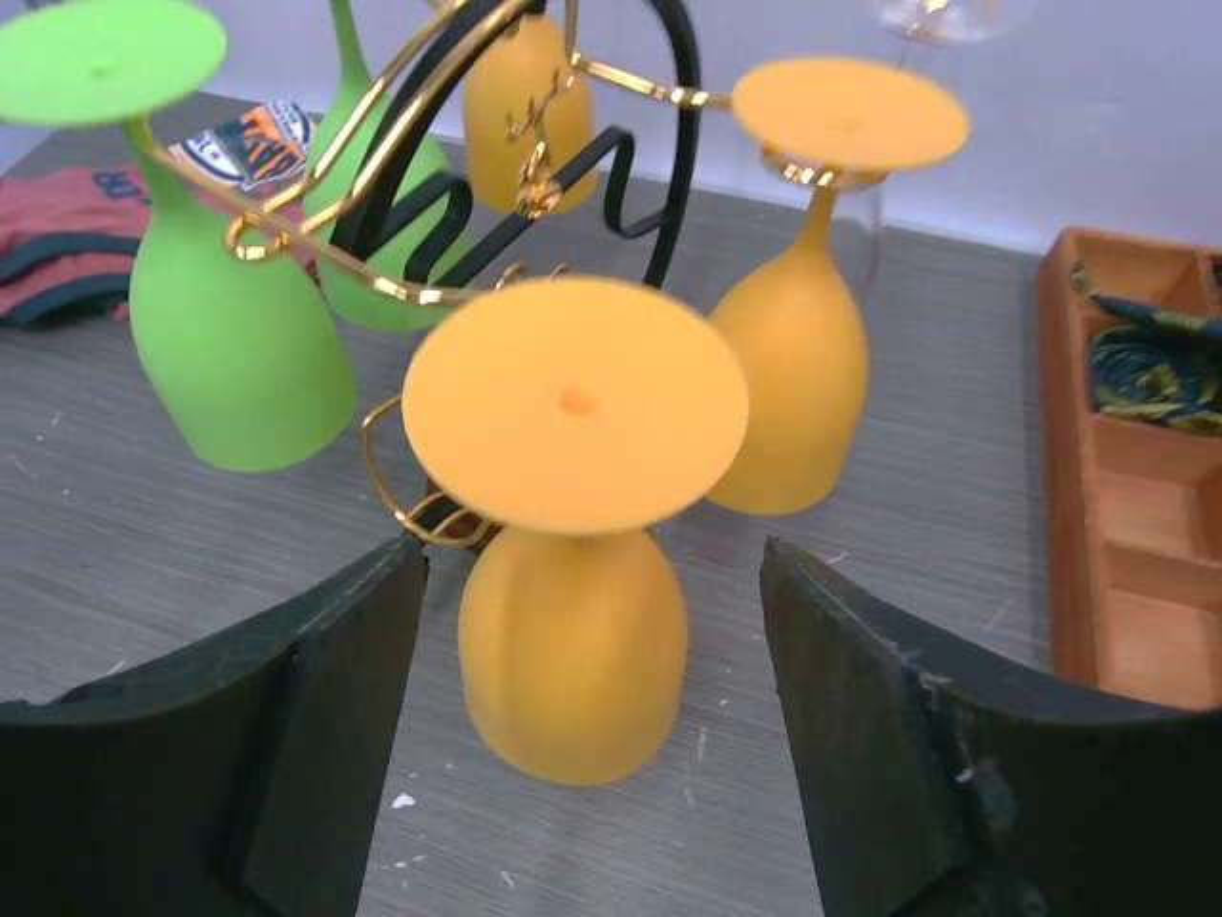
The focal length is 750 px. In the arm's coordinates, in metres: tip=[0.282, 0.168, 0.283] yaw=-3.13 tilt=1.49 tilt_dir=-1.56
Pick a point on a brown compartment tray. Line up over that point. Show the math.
Brown compartment tray: at (1131, 488)
Going straight down, the gripper lands at: (589, 556)
Offset right in the image: about 0.318 m
Offset up in the image: about 0.180 m
Image right, in the arm's axes = (cos(yaw), sin(yaw)) = (cos(-3.13), sin(-3.13)) = (-1.000, -0.012)
Image up, in the arm's axes = (-sin(yaw), cos(yaw)) = (0.012, -1.000)
Move = offset right * image right + offset up * image up = 0.318 * (-1.000, -0.012) + 0.180 * (0.012, -1.000) = (-0.316, -0.184) m
Goal = tip + move = (0.282, 0.168) + (-0.316, -0.184) = (-0.034, -0.016) m
Length of the move = sqrt((-0.316)^2 + (-0.184)^2) = 0.366 m
Lined up already (within 0.02 m)? 0.366 >= 0.02, so no
